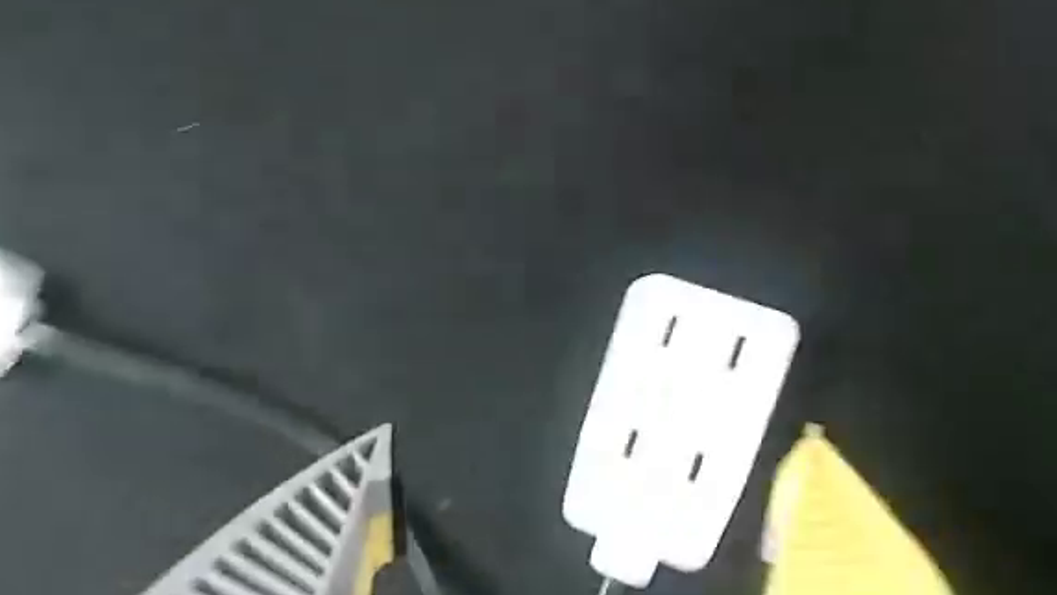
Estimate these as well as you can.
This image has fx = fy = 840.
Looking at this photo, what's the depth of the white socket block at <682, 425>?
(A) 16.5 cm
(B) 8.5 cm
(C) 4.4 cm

A

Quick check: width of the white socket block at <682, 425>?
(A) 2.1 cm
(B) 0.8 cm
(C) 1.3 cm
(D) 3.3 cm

D

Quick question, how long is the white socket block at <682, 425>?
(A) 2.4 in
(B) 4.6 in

A

